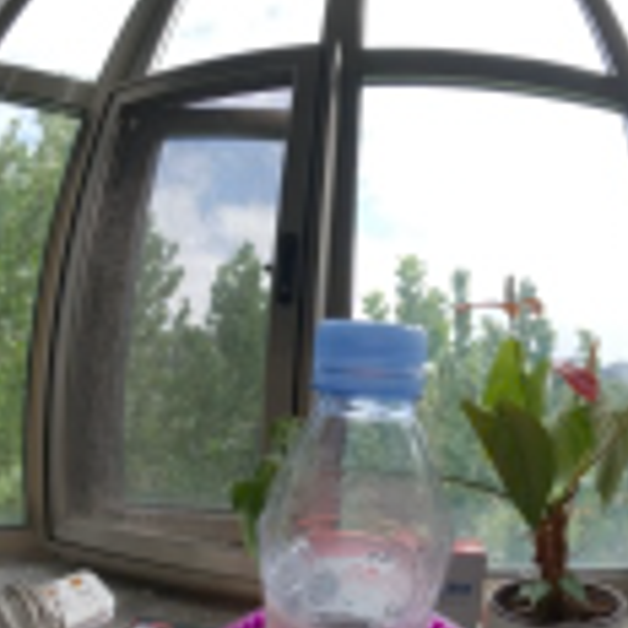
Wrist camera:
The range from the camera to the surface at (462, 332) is 83.3 centimeters.
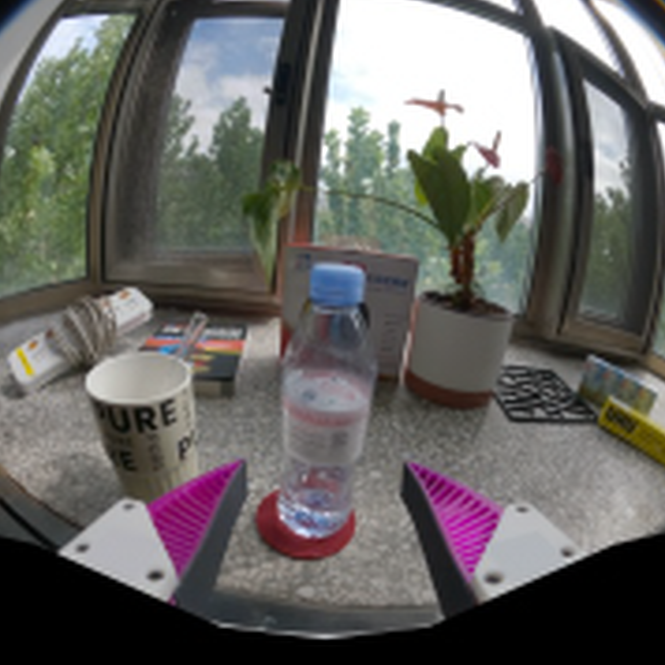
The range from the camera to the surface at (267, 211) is 44.2 centimeters.
